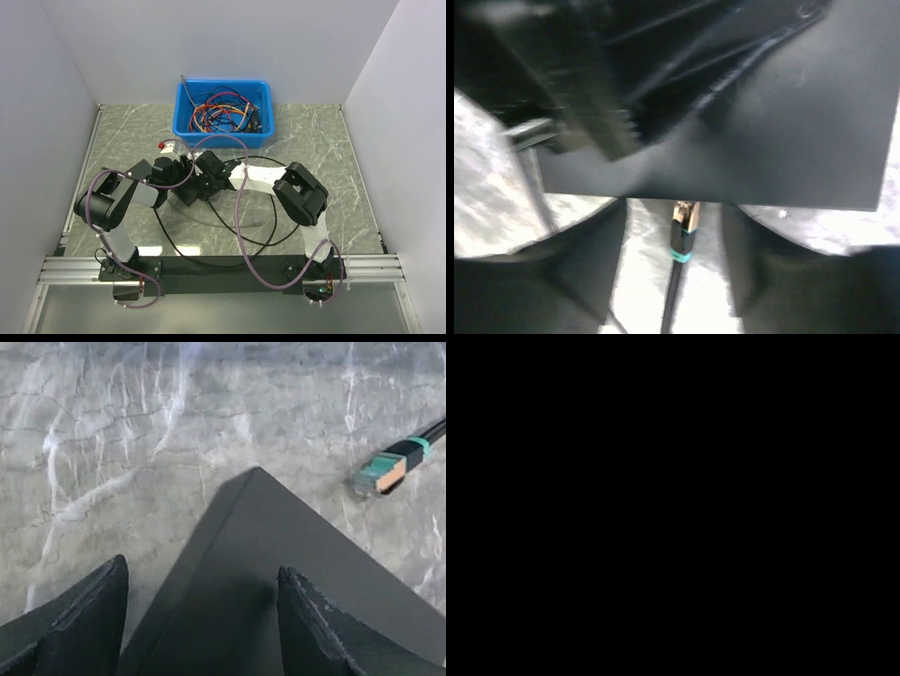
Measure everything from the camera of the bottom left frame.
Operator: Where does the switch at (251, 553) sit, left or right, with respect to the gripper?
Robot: Right
